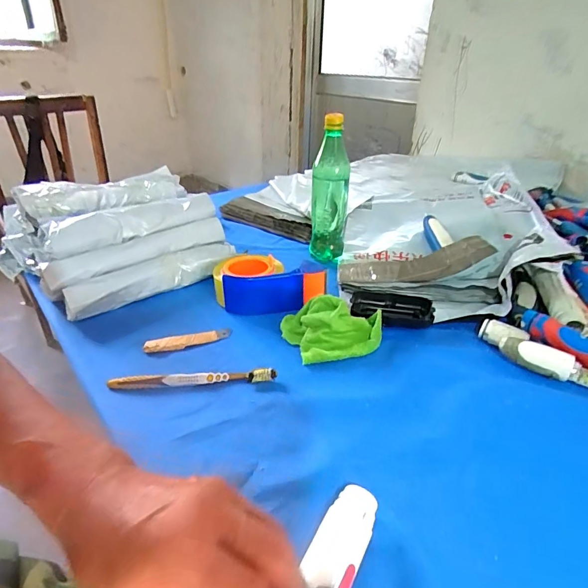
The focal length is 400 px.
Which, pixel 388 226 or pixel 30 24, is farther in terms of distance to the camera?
pixel 30 24

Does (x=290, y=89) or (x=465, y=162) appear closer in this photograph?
(x=465, y=162)

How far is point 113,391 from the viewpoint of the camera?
44.3 cm

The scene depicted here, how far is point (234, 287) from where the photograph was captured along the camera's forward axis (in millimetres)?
572

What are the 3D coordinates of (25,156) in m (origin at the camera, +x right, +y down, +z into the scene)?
(-0.842, -0.432, 1.253)

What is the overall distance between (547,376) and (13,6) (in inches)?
107.90

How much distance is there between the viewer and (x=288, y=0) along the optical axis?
6.823ft

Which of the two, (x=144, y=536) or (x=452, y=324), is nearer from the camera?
(x=144, y=536)

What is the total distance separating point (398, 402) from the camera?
0.428m

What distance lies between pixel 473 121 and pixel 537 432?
109.9 centimetres

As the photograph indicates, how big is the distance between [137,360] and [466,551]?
1.287 feet

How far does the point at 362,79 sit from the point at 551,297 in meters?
1.542

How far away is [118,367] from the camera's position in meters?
0.483

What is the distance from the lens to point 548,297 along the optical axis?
1.779 feet

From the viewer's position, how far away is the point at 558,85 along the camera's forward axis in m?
1.028

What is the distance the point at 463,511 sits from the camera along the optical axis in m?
0.329

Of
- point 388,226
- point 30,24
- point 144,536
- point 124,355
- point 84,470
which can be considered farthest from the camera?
point 30,24

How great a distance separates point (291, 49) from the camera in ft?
6.738

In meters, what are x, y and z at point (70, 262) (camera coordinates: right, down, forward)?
(-0.317, -0.044, 0.567)

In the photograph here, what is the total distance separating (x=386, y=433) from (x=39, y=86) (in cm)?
241.2

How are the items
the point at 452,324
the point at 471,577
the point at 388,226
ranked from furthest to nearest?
the point at 388,226
the point at 452,324
the point at 471,577

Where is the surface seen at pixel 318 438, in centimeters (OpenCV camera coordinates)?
(2.4, 14.1, 39.1)

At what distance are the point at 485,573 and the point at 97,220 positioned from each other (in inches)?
24.49
